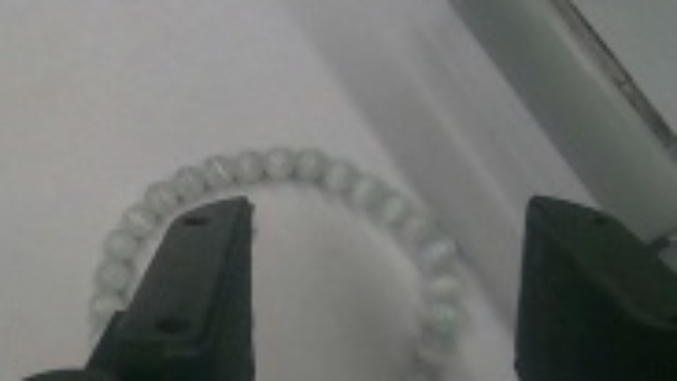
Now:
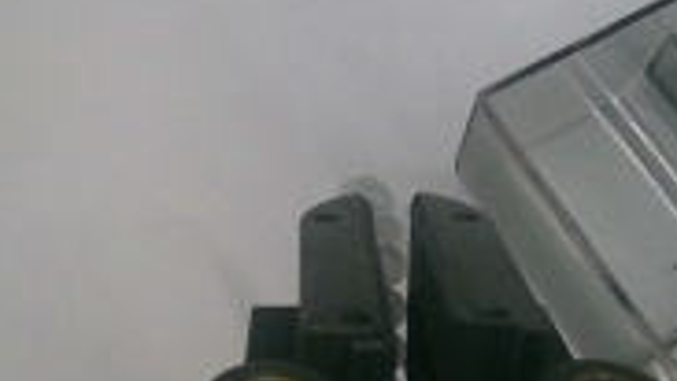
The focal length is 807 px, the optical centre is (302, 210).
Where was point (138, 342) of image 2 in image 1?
[41, 228]
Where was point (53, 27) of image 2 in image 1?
out of view
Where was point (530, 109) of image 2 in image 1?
out of view
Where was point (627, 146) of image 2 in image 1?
out of view
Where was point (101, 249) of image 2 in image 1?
out of view
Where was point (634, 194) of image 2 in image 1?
out of view
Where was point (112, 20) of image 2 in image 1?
out of view
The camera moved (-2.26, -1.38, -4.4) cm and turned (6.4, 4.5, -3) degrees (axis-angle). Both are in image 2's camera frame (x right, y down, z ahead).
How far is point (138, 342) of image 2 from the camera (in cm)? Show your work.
In image 1: (41, 228)
Lens distortion: small
Without the rotation = (41, 228) rotated by (-6.4, -4.5, 3) degrees = (-36, 305)
Parallax in x = -36 - 138 = -174 px
Pixels from centre = -36 - 302 = -338 px
Depth = (focal length * move right - pixels from centre * move ahead) / parallax = (807 * (-2.26) - (-338) * (-4.4)) / (-174) = (-1823.82 - 1487.2) / (-174) = -3311.02 / (-174) = 19.0 cm
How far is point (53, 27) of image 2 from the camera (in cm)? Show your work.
In image 1: out of view, so can't triangulate
Depth ≈ 22.1 cm
